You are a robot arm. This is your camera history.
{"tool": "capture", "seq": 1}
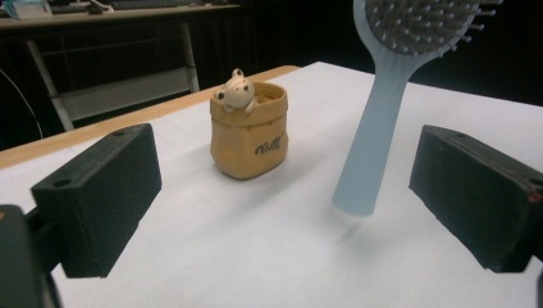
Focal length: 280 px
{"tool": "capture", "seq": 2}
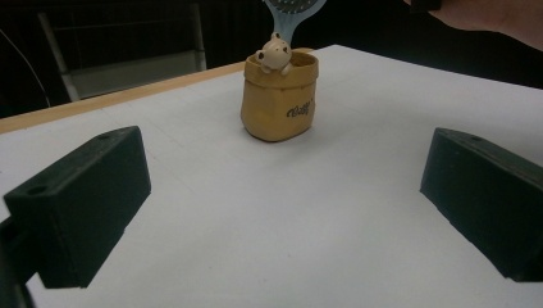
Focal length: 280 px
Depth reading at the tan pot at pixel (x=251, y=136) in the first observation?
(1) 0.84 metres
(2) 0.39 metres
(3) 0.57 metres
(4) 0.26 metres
4
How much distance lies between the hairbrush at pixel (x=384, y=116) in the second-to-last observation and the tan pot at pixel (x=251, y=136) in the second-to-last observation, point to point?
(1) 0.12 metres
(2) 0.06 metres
1
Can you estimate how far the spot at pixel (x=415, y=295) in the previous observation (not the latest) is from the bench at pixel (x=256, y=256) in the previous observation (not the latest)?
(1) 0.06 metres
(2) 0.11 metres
2
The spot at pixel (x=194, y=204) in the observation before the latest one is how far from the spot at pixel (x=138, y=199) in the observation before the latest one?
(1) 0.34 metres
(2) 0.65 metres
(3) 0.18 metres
3
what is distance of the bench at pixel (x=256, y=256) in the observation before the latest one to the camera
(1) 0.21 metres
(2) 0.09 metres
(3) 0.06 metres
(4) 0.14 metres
1
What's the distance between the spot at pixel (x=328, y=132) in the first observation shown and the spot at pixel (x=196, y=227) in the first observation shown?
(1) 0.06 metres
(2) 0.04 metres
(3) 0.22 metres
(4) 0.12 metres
3
